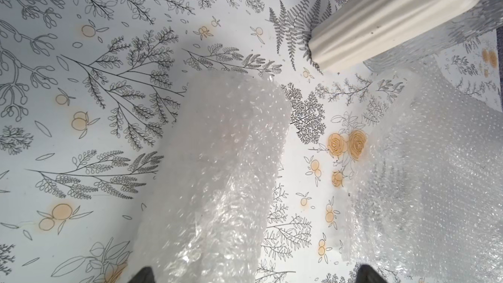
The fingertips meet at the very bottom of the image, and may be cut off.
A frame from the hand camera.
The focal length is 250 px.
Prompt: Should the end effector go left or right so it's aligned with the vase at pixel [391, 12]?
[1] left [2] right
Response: 2

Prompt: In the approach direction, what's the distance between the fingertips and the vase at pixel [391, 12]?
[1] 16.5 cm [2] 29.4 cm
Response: 1

